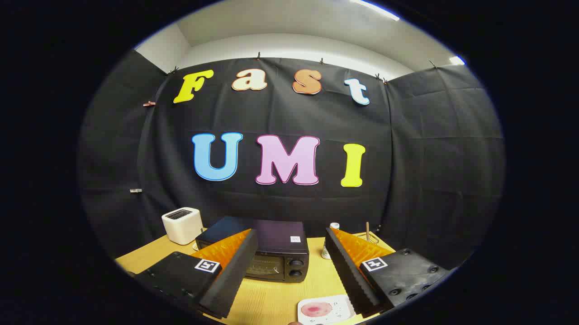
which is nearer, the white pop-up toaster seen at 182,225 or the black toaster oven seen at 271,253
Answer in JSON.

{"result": "black toaster oven"}

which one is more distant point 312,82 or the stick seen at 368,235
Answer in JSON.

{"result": "point 312,82"}

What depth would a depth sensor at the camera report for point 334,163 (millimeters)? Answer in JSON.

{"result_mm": 868}

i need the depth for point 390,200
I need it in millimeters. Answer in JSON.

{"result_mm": 909}

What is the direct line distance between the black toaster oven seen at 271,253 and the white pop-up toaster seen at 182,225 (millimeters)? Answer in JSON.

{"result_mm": 449}

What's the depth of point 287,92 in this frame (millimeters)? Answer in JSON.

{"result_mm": 835}

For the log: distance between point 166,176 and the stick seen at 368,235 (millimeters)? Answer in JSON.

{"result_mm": 1189}

